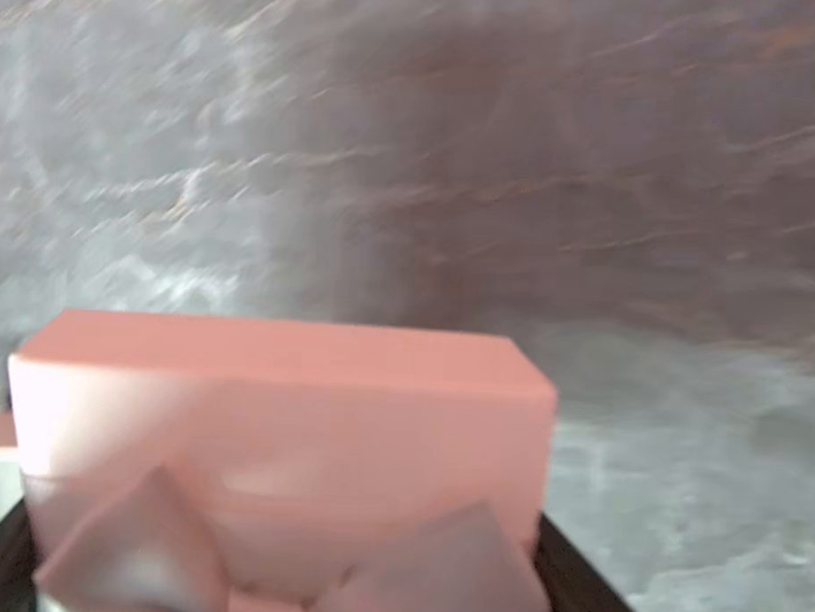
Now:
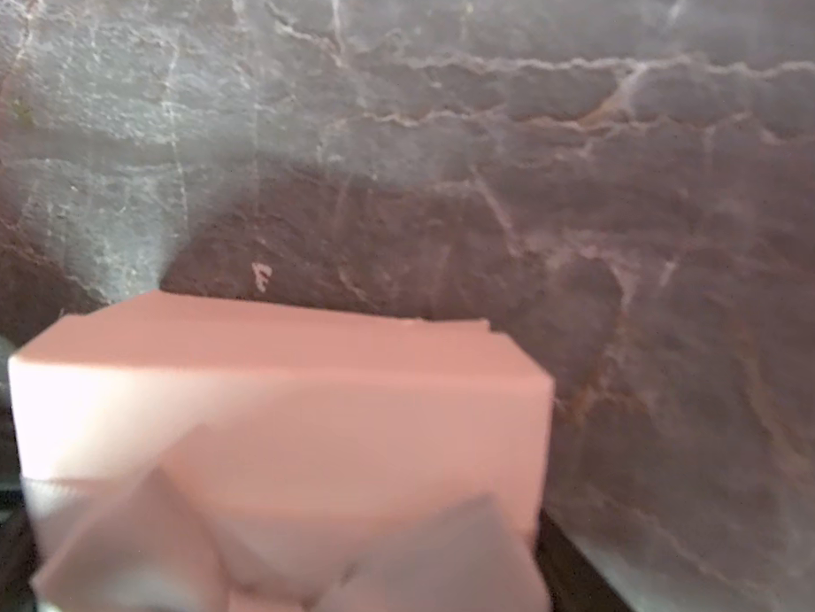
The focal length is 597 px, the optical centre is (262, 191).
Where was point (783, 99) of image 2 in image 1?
[260, 175]
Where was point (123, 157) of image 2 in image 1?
out of view
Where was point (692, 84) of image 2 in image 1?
[219, 176]
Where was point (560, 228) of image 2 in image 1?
[176, 271]
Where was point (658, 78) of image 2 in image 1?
[203, 177]
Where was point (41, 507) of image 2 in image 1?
moved
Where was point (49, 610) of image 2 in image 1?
moved
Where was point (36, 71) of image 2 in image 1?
out of view
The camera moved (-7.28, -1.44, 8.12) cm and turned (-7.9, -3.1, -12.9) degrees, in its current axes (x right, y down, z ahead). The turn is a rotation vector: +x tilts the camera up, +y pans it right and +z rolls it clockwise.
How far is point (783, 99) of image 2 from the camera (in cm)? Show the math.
Same point in image 1: (260, 175)
Lens distortion: small
Corrected for the turn = (260, 175) rotated by (7.9, 3.1, 12.9) degrees = (305, 96)
Disparity in x = 305 - 783 = -478 px
Pixels from centre = 305 - 262 = 43 px
Depth = (focal length · move right - pixels from centre · move ahead) / disparity = (597 · (-7.28) - 43 · 8.12) / (-478) = (-4346.16 - 349.16) / (-478) = -4695.32 / (-478) = 9.8 cm
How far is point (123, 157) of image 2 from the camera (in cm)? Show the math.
Same point in image 1: out of view, so can't triangulate
Depth by eye ≈ 13.4 cm
